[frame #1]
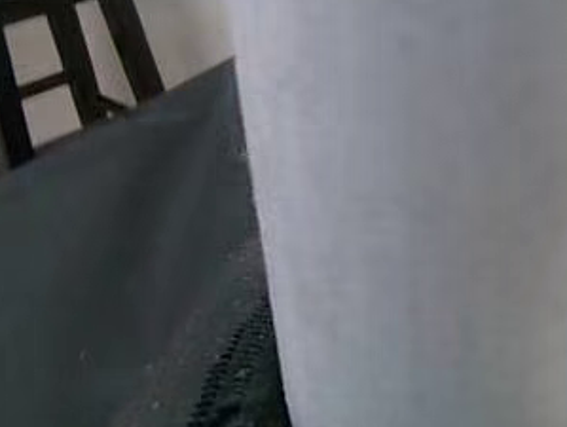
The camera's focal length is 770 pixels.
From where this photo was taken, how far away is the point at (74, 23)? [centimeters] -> 93.3
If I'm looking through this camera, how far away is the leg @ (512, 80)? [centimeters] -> 4.7
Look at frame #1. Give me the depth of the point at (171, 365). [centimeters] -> 6.9
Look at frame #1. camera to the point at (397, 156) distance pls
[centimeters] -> 5.1
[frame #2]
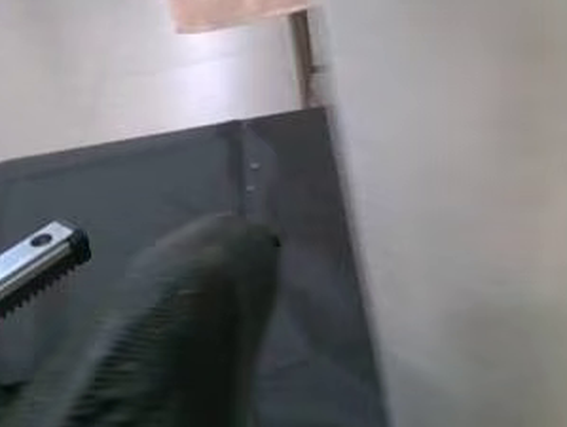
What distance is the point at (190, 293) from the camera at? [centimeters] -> 8.0
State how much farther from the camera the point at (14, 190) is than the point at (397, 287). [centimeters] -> 37.2
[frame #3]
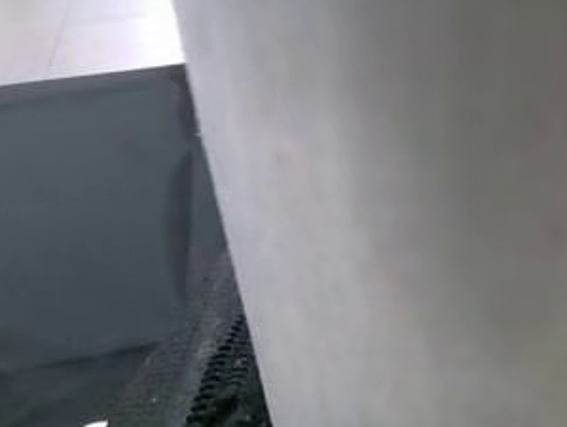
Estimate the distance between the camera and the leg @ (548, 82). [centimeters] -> 4.2
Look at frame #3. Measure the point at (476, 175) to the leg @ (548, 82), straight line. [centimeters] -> 0.7
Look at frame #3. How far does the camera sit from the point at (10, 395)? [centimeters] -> 25.6
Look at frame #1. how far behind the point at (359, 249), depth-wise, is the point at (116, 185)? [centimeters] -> 28.7
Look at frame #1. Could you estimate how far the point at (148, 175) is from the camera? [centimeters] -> 34.2
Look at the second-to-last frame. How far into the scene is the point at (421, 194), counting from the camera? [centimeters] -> 6.0
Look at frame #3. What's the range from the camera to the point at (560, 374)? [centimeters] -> 5.4
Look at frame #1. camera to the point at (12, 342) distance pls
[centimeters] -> 27.0
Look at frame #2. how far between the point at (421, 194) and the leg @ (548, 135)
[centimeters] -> 1.2
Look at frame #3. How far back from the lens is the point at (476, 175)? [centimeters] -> 4.7
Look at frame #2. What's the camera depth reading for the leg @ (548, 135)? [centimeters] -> 5.2
